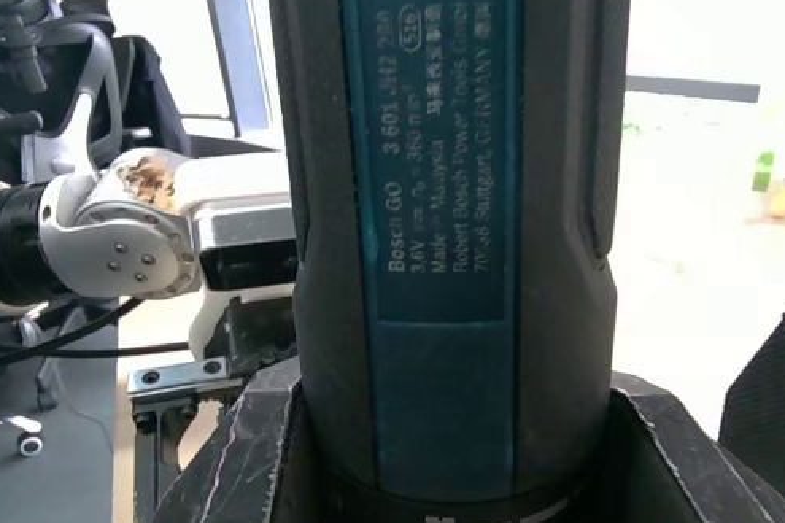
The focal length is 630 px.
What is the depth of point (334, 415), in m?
0.07
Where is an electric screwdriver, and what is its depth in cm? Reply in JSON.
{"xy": [453, 58], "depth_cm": 5.7}
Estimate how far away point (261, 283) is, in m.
0.20
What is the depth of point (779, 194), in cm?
49.6
